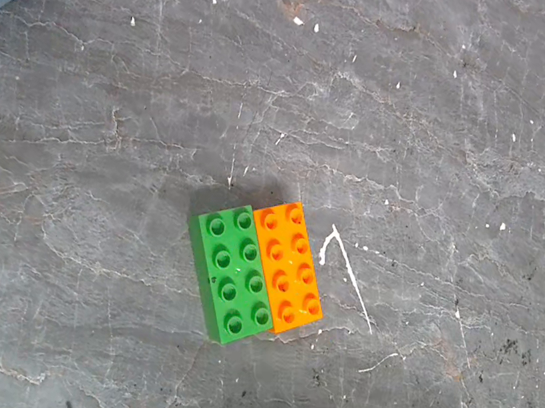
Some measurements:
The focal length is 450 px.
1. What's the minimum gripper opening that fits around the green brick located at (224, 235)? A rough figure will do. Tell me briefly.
It's about 3 centimeters across.
